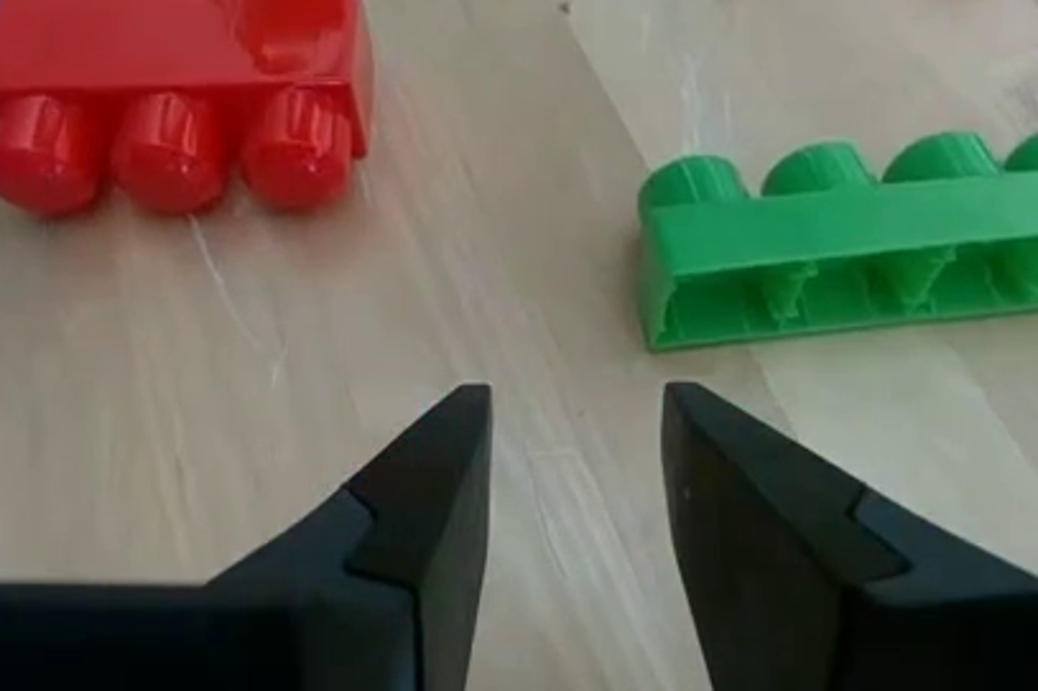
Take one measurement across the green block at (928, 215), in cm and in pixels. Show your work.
Actual size ≈ 4.3 cm
Edges: (921, 141), (939, 318)
Size in pixels = √((939 − 921)² + (318 − 141)²) = 178 px
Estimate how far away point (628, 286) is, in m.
0.207
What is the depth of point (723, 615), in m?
0.082
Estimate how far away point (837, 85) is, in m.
0.239
